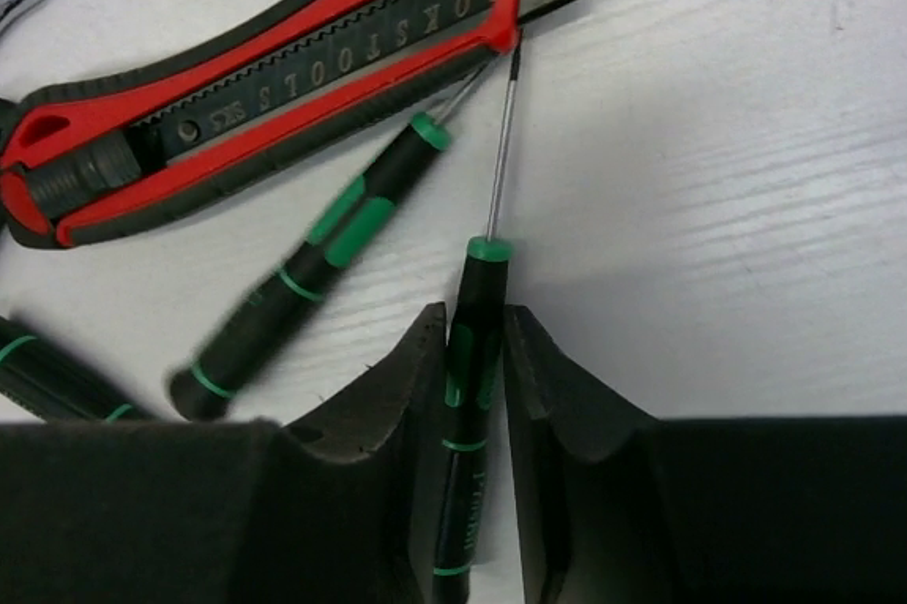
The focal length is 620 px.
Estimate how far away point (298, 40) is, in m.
0.133
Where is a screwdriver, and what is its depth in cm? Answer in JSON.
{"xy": [289, 297], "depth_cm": 15.0}
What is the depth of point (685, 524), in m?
0.031
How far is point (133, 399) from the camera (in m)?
0.179
